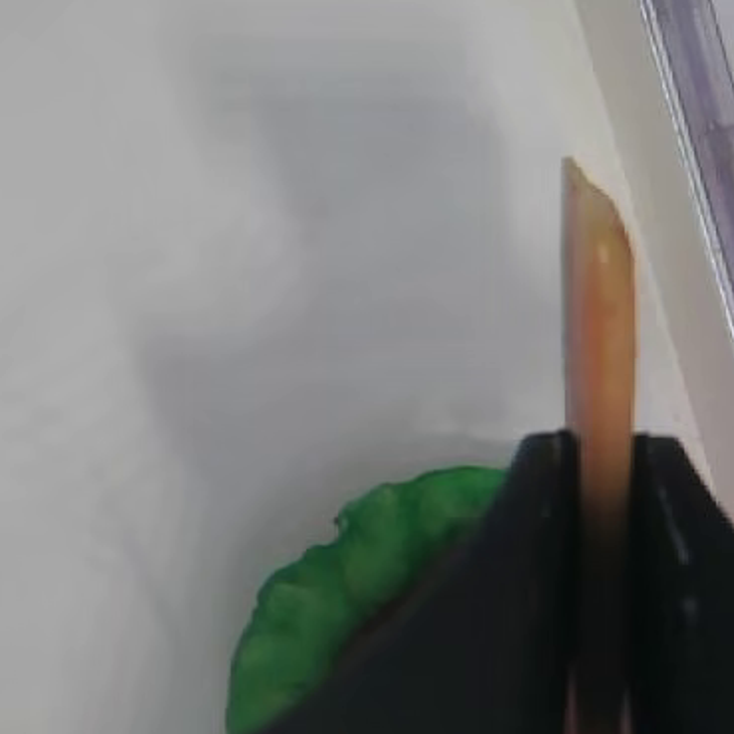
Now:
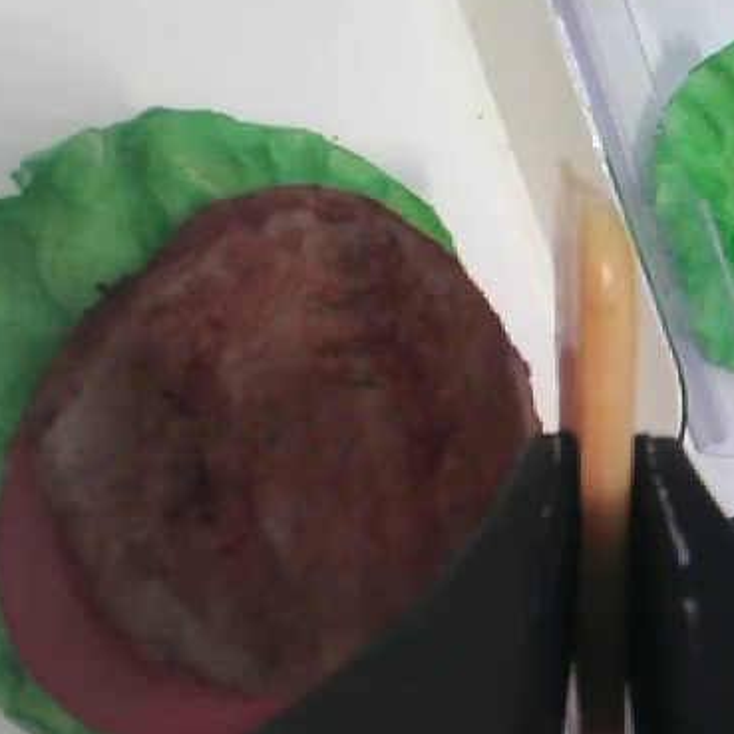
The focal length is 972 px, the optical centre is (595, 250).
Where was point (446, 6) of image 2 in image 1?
[656, 333]
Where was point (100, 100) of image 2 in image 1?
[398, 433]
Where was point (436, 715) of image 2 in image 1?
on the gripper
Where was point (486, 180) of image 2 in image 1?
hidden
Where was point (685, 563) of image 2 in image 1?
on the gripper
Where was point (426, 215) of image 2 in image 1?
hidden
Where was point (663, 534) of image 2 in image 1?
on the gripper
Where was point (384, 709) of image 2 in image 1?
on the gripper
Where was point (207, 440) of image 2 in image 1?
hidden
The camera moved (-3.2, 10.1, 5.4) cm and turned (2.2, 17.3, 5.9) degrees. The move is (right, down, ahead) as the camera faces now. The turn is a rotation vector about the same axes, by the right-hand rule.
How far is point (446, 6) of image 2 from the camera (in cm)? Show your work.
Match in image 1: (656, 333)
Lens distortion: small
Corrected for the turn = (656, 333) rotated by (-2.2, -17.3, -5.9) degrees = (369, 382)
Disparity in y = 382 − 6 = 376 px
Pixels from centre = 382 − 250 = 132 px
Depth = (focal length × move down − pixels from centre × move ahead) ÷ disparity = (972 × 10.1 − 132 × 5.4) ÷ 376 = (9817.2 − 712.8) ÷ 376 = 9104.4 ÷ 376 = 24.2 cm
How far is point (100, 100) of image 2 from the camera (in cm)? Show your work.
Match in image 1: (398, 433)
Lens distortion: small
Corrected for the turn = (398, 433) rotated by (-2.2, -17.3, -5.9) degrees = (84, 534)
Disparity in y = 534 − 100 = 434 px
Pixels from centre = 534 − 250 = 284 px
Depth = (focal length × move down − pixels from centre × move ahead) ÷ disparity = (972 × 10.1 − 284 × 5.4) ÷ 434 = (9817.2 − 1533.6) ÷ 434 = 8283.6 ÷ 434 = 19.1 cm
